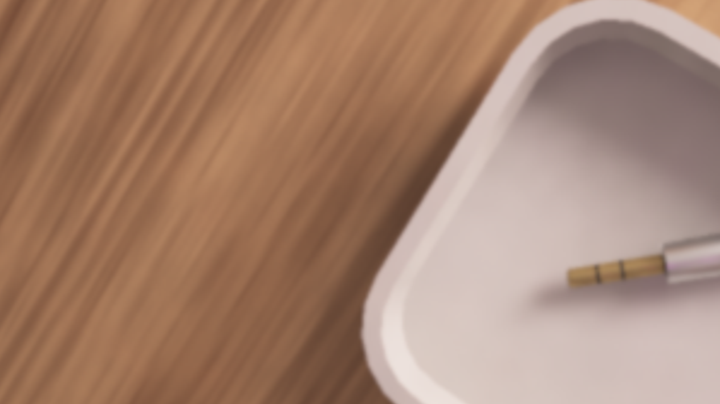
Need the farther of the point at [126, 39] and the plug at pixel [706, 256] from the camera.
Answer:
The point at [126, 39] is deeper.
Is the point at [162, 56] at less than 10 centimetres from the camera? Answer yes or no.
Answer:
No.
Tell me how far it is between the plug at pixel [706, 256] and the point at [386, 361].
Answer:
Looks like 10.2 centimetres.
